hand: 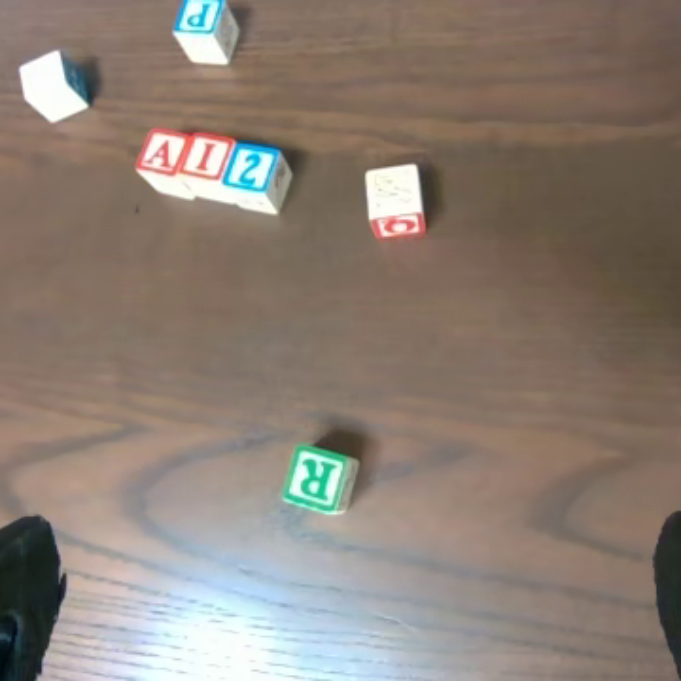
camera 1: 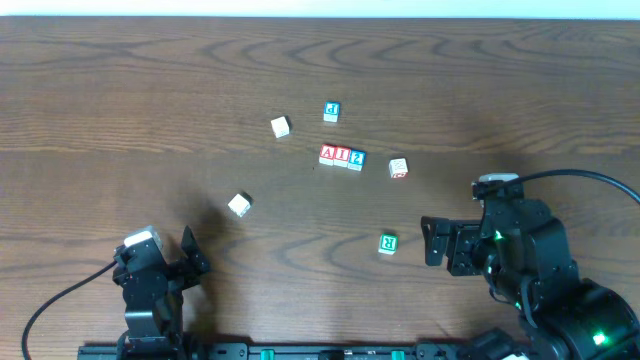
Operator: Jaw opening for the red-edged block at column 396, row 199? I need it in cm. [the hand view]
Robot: 3.0 cm
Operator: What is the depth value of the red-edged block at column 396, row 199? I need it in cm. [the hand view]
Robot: 34.3 cm
